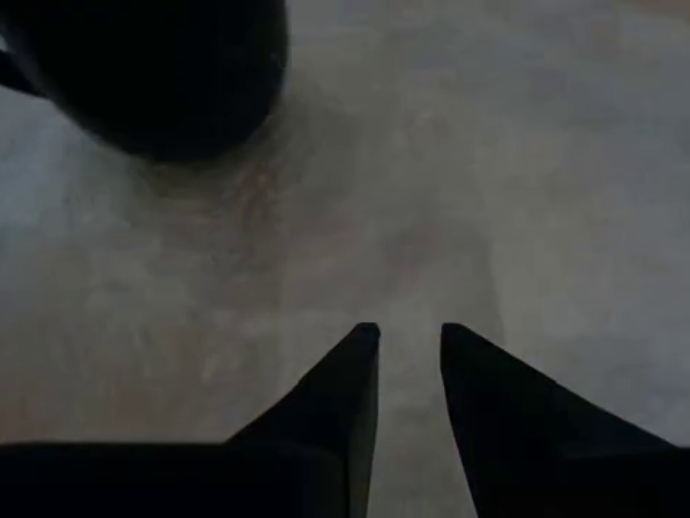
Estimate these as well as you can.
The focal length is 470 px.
- What's the camera depth reading for pixel [407, 318]?
- around 177 millimeters
- Depth reading at pixel [97, 186]?
- around 227 millimeters
- is pixel [661, 75] closer than 100 millimeters to the camera
(yes/no)
- no
- Using depth, how far is pixel [604, 182] from pixel [97, 186]?
- around 232 millimeters
- Any idea how far pixel [39, 360] is from pixel [29, 252]?
- around 54 millimeters
